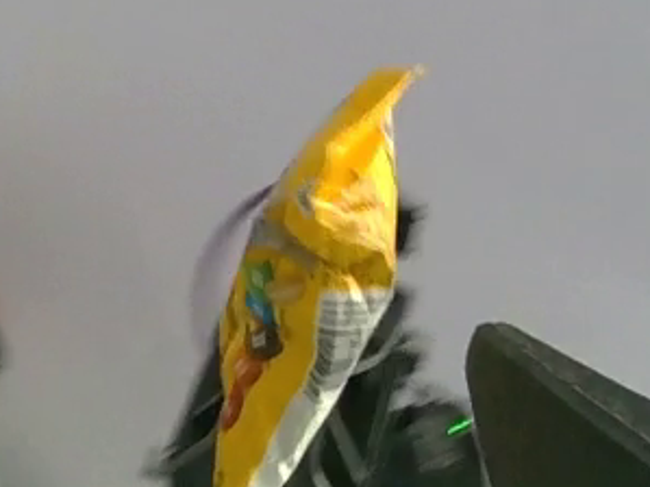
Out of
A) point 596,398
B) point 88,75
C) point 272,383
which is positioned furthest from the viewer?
point 88,75

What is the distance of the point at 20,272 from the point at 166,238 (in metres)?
0.140

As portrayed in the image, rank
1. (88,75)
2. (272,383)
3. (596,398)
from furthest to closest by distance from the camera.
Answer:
(88,75)
(272,383)
(596,398)

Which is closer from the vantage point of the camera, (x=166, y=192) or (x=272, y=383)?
(x=272, y=383)

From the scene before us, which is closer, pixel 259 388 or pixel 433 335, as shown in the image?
pixel 259 388

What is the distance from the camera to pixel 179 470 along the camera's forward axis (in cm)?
30.9

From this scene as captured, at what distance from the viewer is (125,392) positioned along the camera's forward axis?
2.839 ft

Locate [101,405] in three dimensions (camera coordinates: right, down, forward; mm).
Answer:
(-212, 152, 864)

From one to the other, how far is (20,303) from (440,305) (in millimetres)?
390

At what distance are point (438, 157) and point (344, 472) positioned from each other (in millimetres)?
586

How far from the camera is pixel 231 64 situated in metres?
0.854

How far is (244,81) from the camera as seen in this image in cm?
85.6

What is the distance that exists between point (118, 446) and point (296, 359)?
2.245 ft

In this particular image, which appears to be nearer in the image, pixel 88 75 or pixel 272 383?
pixel 272 383

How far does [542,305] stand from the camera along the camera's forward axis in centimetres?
89.5

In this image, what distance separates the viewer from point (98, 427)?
866 mm

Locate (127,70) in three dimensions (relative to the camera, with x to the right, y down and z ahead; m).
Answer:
(-0.184, -0.160, 0.845)

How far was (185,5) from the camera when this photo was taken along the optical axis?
33.32 inches

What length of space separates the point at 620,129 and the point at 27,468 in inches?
25.05

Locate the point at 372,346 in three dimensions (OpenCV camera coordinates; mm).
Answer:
(16, 36, 337)

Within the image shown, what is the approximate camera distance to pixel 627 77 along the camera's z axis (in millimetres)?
890

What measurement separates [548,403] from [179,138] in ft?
2.500

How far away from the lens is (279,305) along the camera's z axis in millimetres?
232
